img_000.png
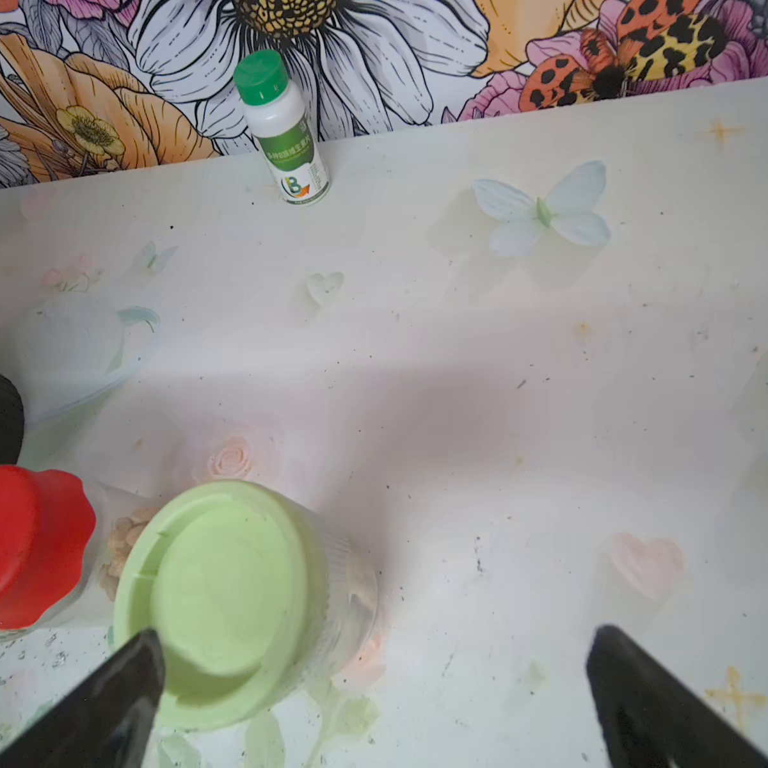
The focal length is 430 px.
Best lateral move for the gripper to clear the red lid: right.
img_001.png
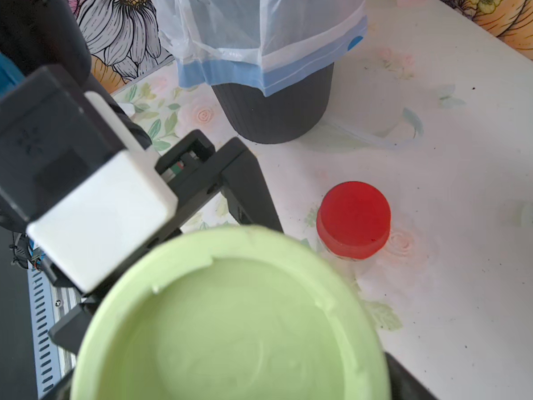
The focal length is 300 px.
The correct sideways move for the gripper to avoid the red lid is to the left.
